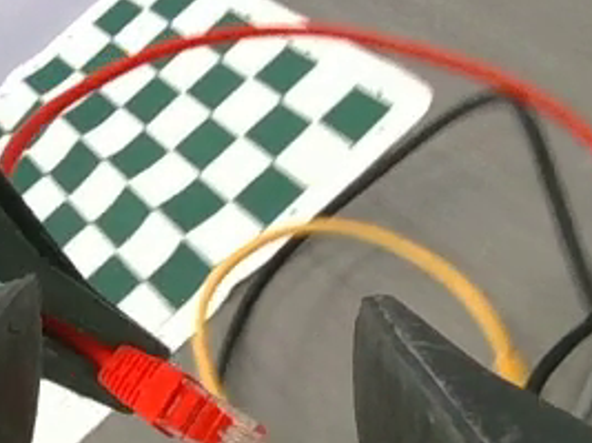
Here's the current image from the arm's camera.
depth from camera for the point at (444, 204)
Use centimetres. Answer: Looks like 54.0 cm.
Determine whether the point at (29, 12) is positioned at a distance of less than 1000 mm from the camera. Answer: yes
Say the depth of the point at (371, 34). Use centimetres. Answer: 64.1 cm from the camera.
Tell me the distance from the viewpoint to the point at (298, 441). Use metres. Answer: Around 0.489 m.
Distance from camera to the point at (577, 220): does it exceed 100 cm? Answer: no
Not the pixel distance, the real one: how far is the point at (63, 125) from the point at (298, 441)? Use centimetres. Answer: Straight line: 33.6 cm.
